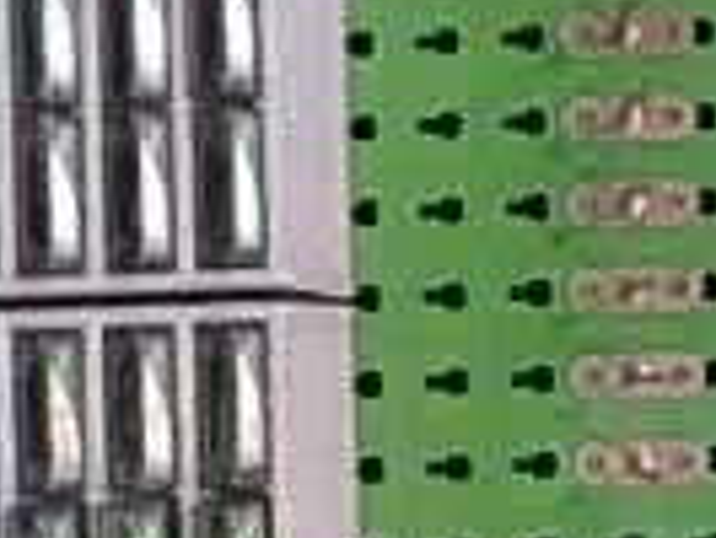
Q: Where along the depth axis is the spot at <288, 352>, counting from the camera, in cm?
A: 55.3cm
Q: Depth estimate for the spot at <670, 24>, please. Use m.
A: 0.662m
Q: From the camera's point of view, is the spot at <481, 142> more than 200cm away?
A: no
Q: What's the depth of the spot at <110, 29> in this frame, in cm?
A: 56.9cm
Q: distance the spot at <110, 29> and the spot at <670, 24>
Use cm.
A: 30.7cm
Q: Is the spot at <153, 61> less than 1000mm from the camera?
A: yes
